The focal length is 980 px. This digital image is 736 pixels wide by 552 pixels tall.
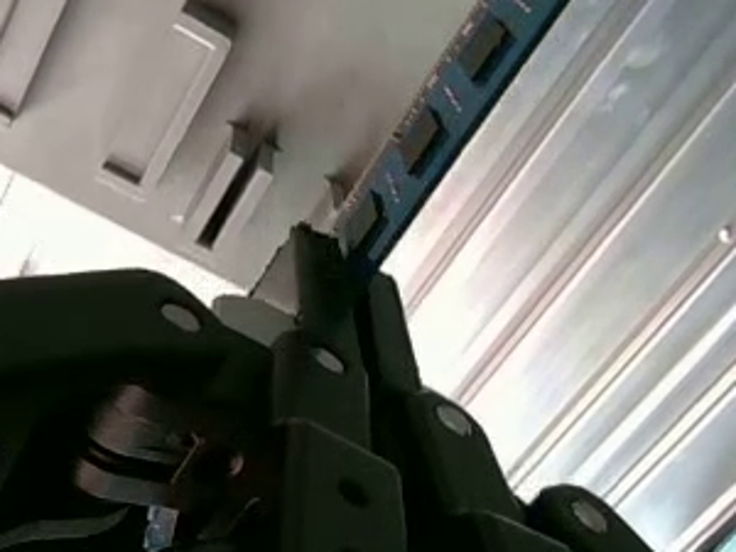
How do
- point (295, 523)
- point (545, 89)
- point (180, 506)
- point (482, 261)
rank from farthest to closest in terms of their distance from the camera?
1. point (482, 261)
2. point (545, 89)
3. point (180, 506)
4. point (295, 523)

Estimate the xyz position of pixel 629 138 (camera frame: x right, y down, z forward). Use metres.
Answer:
(0.082, -0.043, 0.325)

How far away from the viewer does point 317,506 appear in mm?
90

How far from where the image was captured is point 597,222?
0.337 metres

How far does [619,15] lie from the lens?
30.8 centimetres

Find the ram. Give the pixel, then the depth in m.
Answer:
(474, 47), 0.154 m

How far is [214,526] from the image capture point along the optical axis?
0.353 feet

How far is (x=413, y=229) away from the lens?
1.091 feet

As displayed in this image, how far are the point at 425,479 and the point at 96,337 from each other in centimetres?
4.3

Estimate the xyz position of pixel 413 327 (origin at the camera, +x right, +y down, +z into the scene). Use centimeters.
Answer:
(1.5, 1.9, 35.0)

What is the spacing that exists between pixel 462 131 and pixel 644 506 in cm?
28.3

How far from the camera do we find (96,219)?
32.4 centimetres

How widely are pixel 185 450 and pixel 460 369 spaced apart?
253 millimetres

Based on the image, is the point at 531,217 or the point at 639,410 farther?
the point at 639,410

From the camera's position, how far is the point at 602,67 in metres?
0.314

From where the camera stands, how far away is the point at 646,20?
0.309 meters

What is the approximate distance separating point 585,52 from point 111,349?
0.240 m

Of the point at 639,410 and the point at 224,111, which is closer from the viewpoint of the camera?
the point at 224,111
